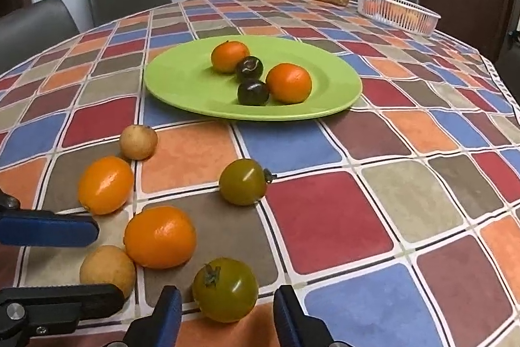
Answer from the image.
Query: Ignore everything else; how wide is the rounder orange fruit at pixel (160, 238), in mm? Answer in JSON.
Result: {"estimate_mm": 35}
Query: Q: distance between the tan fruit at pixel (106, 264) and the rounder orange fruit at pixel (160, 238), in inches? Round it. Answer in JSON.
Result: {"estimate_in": 1}
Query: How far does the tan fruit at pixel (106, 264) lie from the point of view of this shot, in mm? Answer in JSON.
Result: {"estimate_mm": 124}
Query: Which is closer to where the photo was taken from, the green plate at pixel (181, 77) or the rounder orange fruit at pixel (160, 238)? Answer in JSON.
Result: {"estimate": "rounder orange fruit"}
